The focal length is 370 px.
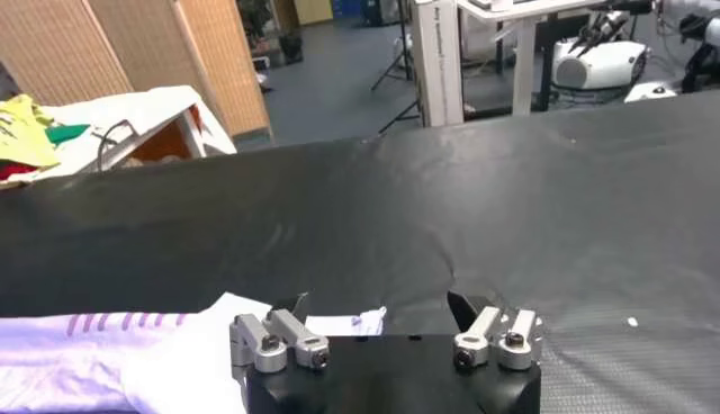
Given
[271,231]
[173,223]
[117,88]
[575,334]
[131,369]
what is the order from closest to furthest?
[575,334], [131,369], [271,231], [173,223], [117,88]

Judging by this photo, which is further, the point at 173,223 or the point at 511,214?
the point at 173,223

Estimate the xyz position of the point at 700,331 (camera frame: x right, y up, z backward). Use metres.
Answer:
(0.225, -0.078, -0.244)

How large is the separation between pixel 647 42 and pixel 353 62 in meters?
2.717

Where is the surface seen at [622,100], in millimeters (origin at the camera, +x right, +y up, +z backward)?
(1579, 684, -2221)

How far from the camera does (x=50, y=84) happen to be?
1998 millimetres

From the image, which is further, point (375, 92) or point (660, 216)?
point (375, 92)

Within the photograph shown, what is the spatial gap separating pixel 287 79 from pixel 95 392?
14.052 ft

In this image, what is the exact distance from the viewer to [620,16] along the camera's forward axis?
5.485 feet

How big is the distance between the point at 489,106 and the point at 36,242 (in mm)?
2546

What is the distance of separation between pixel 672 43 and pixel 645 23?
363 millimetres

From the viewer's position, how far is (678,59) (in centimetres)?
254.9

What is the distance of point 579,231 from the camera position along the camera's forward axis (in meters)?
0.339

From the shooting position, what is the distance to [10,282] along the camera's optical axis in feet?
1.471

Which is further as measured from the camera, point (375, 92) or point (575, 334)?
point (375, 92)

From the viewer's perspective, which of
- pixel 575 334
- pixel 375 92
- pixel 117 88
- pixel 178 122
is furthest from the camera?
pixel 375 92

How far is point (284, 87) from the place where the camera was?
395.6 cm

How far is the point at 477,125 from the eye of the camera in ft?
1.799

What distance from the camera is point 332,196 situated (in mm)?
469

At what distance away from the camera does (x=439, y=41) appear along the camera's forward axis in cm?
113.2

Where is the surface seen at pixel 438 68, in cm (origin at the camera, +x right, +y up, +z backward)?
(24.2, 46.4, -117.7)

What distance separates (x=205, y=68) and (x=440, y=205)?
225.7cm

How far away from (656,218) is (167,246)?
0.518 metres
